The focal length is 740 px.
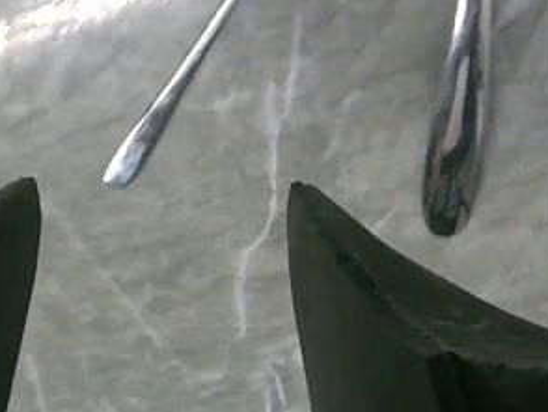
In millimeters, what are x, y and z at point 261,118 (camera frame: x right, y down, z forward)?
(-4, -26, 214)

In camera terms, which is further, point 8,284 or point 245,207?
point 245,207

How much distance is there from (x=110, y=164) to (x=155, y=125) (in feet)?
0.076

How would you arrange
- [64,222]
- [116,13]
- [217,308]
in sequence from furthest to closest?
[217,308]
[64,222]
[116,13]

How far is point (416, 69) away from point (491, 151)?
35 mm

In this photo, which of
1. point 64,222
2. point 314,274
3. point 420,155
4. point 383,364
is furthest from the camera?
point 64,222

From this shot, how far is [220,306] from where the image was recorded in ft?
0.885

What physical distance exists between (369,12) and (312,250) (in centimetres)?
8.9

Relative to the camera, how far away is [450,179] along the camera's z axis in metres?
0.222

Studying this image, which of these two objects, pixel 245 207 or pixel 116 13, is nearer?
pixel 116 13

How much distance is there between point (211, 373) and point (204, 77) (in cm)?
13.6

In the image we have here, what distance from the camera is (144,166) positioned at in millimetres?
231

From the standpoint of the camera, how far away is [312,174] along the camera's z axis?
0.226 meters

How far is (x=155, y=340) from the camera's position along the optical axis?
0.287 m

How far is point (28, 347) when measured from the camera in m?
0.300

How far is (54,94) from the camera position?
8.46 inches

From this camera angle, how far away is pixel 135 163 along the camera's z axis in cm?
23.0

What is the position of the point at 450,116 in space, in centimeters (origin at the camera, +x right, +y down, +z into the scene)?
(4.8, -2.5, 20.8)

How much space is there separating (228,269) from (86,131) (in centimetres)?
7.0

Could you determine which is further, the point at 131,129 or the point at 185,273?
the point at 185,273

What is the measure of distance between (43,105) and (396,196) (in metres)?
0.111

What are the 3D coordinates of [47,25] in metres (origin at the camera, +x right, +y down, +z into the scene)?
(-0.064, -0.051, 0.199)

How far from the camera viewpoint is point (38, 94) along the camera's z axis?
216 millimetres
